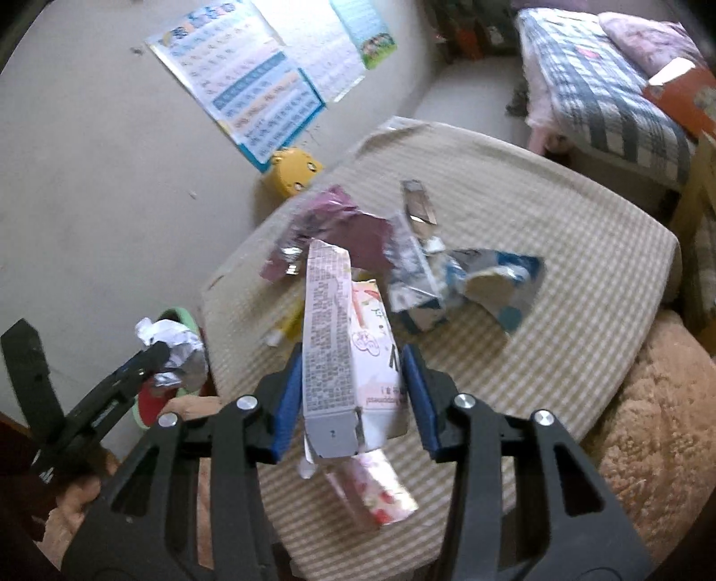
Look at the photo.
From the lens, the spot at 264,320 is about 34.8 cm away.
The spot at 459,162 sits 33.9 cm from the camera.
Along the camera's viewing axis, the spot at 371,416 is 9.0 cm out.
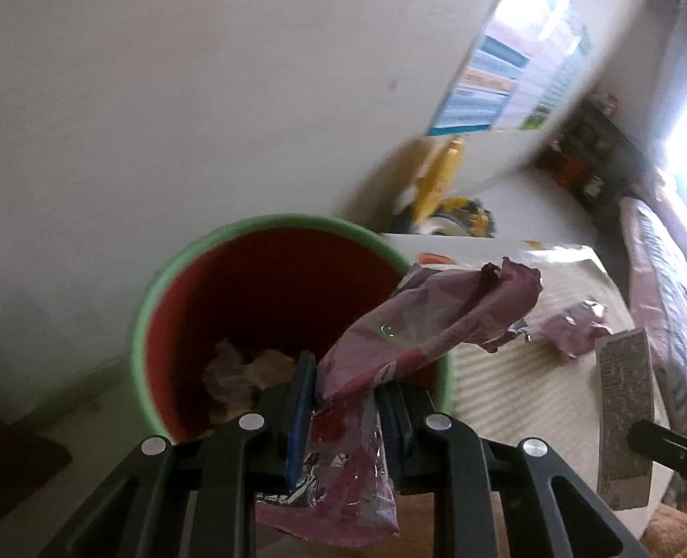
From the lens, the spot at 399,242 is about 34.4 cm away.
The spot at 72,282 sits 30.4 cm from the camera.
Along the camera's viewing axis, the spot at 75,293 is 31.7 cm out.
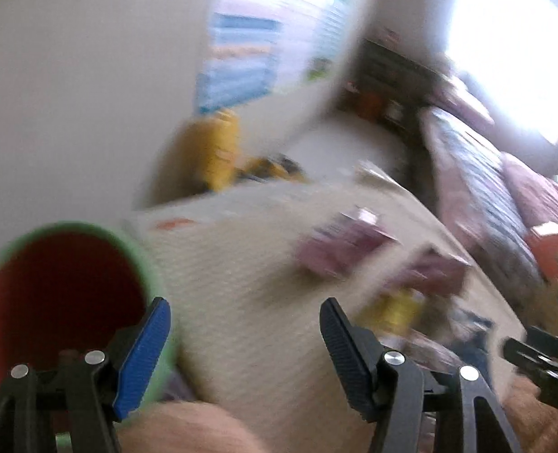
From the lens, the spot at 137,167 is about 55.0 cm away.
The spot at 28,345 sits 23.0 cm from the camera.
Along the camera's viewing axis, the spot at 63,211 is 40.2 cm out.
